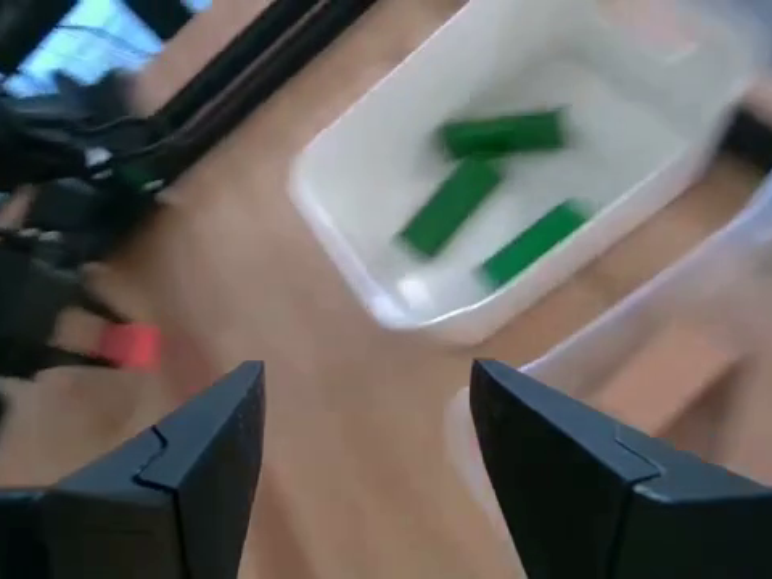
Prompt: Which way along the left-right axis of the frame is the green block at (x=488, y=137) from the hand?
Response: right

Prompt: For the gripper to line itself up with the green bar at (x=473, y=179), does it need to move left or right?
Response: right

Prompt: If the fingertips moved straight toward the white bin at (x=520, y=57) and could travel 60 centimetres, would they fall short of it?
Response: no

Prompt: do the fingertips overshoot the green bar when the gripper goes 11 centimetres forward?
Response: no

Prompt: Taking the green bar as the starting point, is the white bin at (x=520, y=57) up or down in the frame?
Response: up

